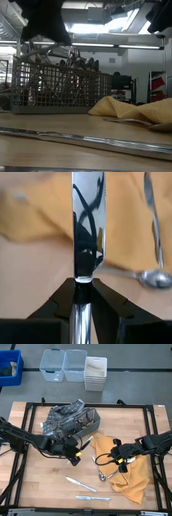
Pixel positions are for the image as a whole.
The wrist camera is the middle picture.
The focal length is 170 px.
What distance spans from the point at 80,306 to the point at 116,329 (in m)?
0.040

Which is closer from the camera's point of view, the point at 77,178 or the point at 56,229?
the point at 77,178

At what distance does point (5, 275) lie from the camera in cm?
23.2

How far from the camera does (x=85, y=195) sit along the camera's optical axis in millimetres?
91

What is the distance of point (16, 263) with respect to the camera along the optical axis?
244 millimetres

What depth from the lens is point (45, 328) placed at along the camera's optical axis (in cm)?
3.3

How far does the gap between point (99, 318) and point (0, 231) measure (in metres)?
0.234

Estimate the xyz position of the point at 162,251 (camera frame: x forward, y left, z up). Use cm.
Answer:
(33.5, -14.2, 1.3)

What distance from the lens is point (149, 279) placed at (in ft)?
0.990

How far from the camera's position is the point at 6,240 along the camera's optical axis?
9.93 inches

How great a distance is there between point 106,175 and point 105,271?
8.39 inches

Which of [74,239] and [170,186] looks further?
[170,186]

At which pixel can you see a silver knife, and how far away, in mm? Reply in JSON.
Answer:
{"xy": [88, 215], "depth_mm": 93}

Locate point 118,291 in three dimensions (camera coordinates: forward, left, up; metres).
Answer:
(0.288, -0.052, -0.055)

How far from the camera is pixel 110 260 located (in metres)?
0.287

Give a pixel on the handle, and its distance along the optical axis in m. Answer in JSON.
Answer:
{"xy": [81, 321], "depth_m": 0.100}

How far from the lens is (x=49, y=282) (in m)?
0.252

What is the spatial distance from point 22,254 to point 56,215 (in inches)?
3.18

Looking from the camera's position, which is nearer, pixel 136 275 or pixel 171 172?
pixel 136 275
